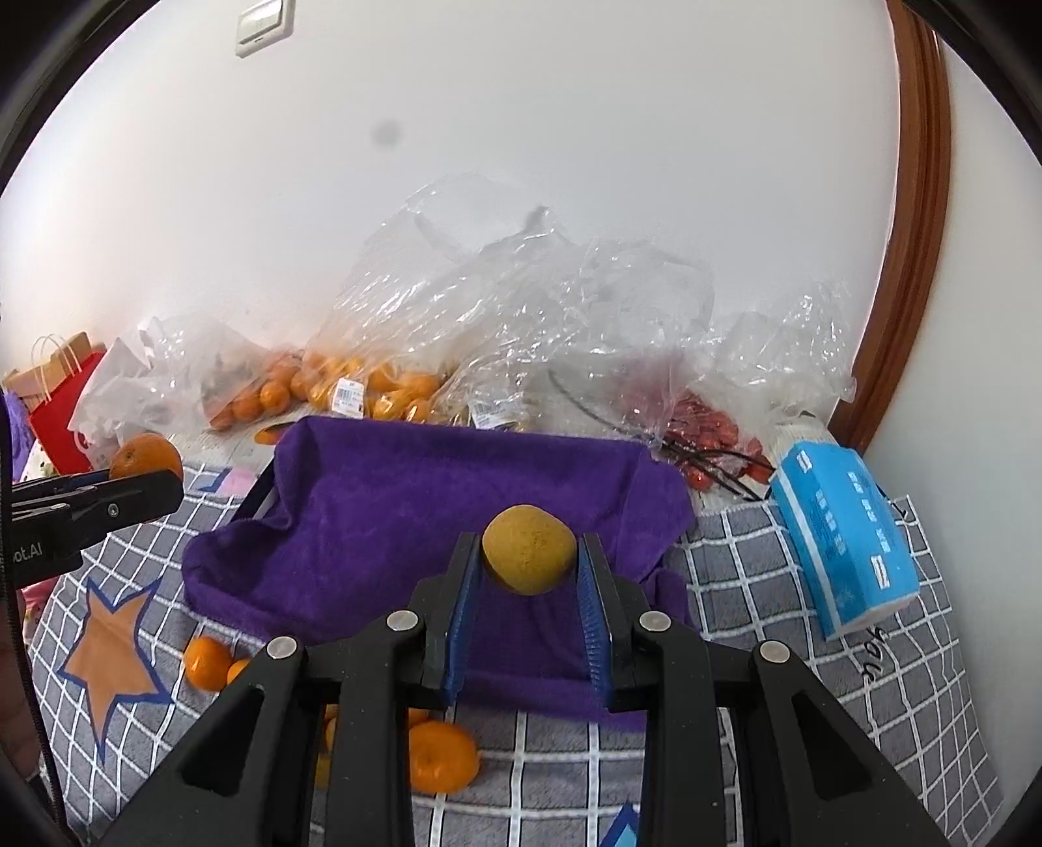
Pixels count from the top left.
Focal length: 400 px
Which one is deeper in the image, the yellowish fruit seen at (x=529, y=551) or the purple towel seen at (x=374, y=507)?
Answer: The purple towel is more distant.
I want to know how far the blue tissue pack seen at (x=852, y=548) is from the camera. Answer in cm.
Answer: Depth: 20.5 centimetres.
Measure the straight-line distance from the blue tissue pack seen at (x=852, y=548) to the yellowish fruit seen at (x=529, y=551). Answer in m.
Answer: My estimate is 0.248 metres.
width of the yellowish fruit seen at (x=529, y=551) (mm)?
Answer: I'd estimate 26 millimetres.
